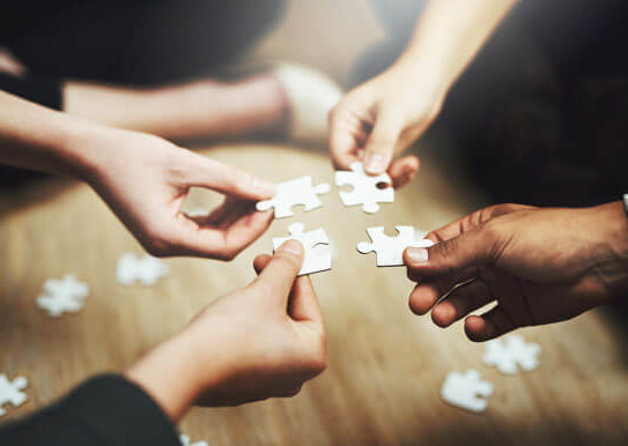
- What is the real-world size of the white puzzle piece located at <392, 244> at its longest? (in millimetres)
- About 46 mm
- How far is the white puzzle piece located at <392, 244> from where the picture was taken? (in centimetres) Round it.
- About 43 cm
